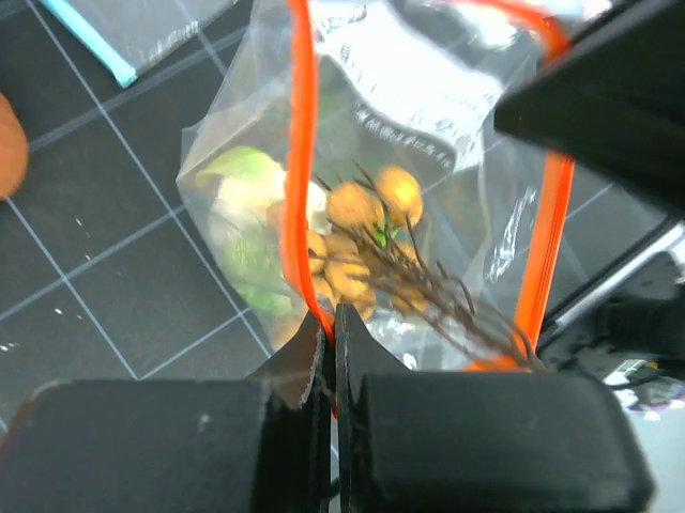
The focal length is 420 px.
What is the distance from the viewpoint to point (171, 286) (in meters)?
0.370

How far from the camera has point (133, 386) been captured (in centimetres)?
3.4

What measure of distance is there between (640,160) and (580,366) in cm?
38.6

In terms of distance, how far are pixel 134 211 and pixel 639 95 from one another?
0.365 meters

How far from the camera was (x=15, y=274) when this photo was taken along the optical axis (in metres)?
0.347

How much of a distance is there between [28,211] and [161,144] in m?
0.122

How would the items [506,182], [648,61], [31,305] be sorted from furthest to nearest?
[506,182] > [31,305] > [648,61]

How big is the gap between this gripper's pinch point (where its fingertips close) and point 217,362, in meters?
0.264

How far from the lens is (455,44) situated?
17.35 inches

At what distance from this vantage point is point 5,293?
345 mm

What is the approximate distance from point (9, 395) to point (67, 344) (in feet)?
0.197

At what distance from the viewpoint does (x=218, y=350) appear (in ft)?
1.238

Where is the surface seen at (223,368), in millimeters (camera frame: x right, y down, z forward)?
(-109, 99, 378)

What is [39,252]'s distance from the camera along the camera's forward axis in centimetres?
35.0

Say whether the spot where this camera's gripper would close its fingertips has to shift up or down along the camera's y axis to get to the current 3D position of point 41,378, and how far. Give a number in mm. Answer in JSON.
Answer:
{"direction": "down", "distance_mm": 83}

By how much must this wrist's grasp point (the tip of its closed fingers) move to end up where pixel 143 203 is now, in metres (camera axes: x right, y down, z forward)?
(-0.172, -0.067, 0.218)

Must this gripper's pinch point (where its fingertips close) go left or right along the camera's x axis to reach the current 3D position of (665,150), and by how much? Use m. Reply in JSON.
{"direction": "right", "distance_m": 0.091}

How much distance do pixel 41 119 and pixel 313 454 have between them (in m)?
0.414

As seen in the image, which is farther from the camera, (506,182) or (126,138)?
(506,182)

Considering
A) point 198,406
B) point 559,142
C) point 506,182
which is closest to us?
point 198,406

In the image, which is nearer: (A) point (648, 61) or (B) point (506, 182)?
(A) point (648, 61)

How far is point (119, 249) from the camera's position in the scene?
36.3 cm

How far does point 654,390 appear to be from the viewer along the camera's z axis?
451mm

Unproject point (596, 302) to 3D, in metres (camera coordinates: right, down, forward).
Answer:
(0.270, 0.047, 0.444)

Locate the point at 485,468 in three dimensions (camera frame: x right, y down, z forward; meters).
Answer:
(0.010, 0.015, 0.030)

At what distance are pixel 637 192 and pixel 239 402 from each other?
13.9cm

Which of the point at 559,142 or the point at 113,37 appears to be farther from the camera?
the point at 113,37
